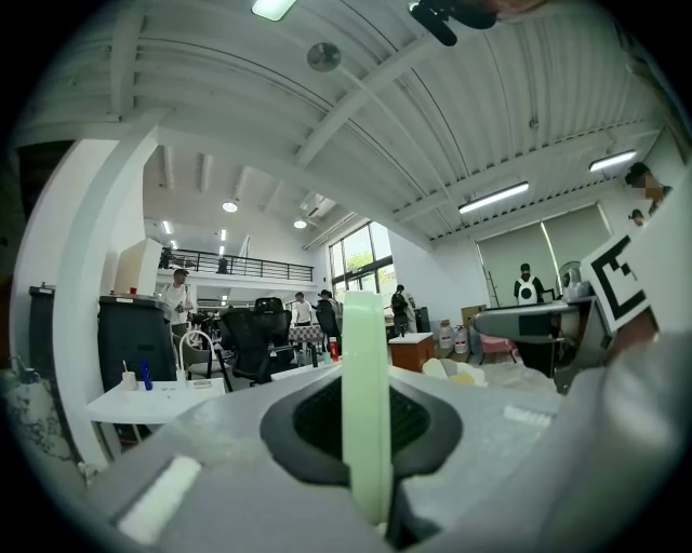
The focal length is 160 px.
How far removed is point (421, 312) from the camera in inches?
136.76

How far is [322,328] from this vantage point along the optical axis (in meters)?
2.376

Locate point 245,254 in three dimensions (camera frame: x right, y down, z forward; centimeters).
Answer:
(-431.7, -110.4, 602.7)

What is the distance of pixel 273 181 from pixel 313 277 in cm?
455.3

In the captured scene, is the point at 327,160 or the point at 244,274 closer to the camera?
the point at 327,160

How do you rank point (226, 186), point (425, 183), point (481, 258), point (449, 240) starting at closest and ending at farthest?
point (425, 183)
point (481, 258)
point (449, 240)
point (226, 186)

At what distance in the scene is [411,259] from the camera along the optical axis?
4.447m

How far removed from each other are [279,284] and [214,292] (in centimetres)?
257.9

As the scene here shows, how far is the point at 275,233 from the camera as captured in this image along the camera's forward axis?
6885mm

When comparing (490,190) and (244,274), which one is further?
(244,274)

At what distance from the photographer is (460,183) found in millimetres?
1897

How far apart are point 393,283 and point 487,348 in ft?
10.795

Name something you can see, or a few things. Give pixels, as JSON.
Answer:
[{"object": "soap dish", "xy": [364, 401]}]

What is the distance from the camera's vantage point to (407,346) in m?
1.838

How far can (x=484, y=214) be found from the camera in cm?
279.0

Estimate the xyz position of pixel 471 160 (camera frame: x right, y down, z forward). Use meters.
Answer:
(1.561, -1.555, 1.512)

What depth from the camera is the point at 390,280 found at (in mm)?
5225

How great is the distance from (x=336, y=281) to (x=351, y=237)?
6.676 ft
